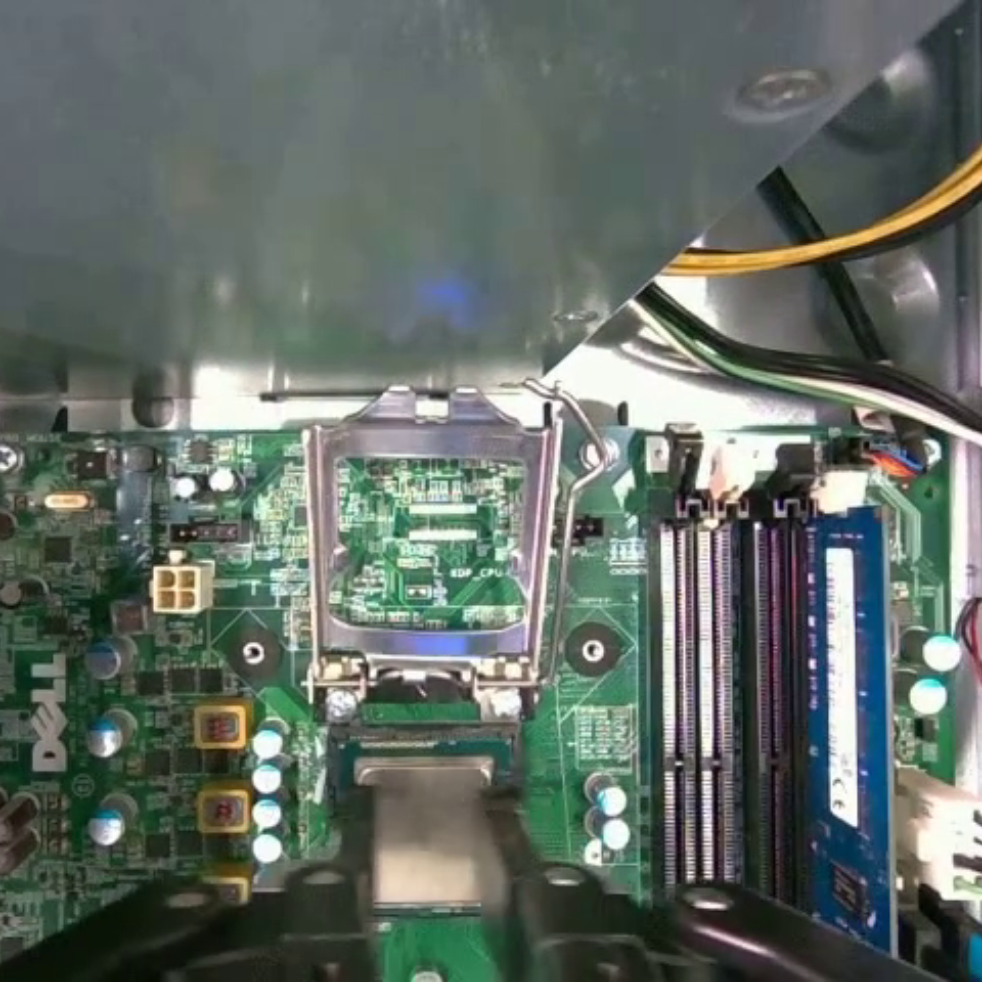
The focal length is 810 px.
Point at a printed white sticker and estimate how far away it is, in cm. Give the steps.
Pixel: (839, 561)
Edges: (839, 549), (844, 821)
Span in the image = √((844 − 839)² + (821 − 549)²) = 272 px
Physical span ≈ 5.3 cm
Distance from the camera = focal length × physical span ÷ span in the image = 810 × 5.3 ÷ 272 = 15.8 cm
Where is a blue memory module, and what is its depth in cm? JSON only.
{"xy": [847, 721], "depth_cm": 15.6}
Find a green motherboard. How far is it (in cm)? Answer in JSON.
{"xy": [62, 649], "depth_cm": 18.1}
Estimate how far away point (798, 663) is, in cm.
17.2
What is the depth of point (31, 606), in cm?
18.2
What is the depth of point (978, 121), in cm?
18.7
